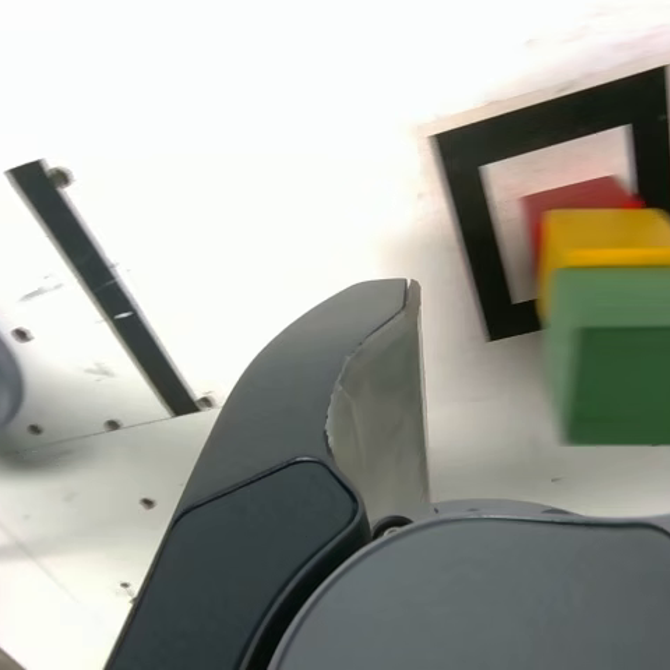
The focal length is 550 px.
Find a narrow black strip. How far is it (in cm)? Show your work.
Pixel: (105, 288)
Edge pixels: (22, 165), (190, 413)
Span in the image = √((190 - 22)² + (413 - 165)²) = 300 px
Real span ≈ 14.9 cm
Depth = focal length · real span / span in the image = 550 · 14.9 / 300 = 27.3 cm
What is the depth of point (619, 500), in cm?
33.8
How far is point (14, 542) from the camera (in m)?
0.39
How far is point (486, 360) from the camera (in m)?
0.29
